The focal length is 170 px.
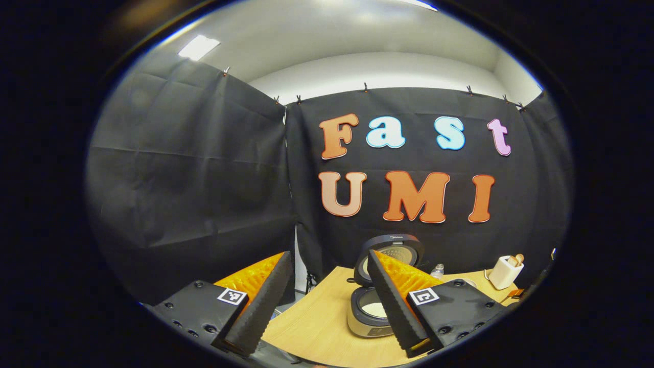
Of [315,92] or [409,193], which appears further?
[315,92]

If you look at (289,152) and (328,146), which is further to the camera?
(289,152)

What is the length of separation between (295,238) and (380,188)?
749 millimetres

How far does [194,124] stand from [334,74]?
44.45 inches

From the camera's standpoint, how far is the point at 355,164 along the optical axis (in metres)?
0.982

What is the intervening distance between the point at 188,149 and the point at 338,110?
96.6 centimetres

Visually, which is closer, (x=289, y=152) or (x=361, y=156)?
(x=361, y=156)

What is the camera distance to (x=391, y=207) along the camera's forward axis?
874mm

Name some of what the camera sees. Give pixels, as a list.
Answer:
- rice cooker (365, 319)

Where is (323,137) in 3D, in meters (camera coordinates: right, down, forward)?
(-0.022, -0.378, 1.078)

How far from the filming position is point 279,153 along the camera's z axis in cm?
112.3

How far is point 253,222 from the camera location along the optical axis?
83.8cm

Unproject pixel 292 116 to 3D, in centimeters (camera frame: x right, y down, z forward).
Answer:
(-27.6, -63.3, 118.7)

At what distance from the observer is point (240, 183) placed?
0.797m

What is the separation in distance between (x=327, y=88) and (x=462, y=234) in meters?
1.499

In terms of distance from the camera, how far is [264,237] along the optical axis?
0.891 meters

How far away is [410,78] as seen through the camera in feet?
2.746

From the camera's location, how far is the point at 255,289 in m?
0.078
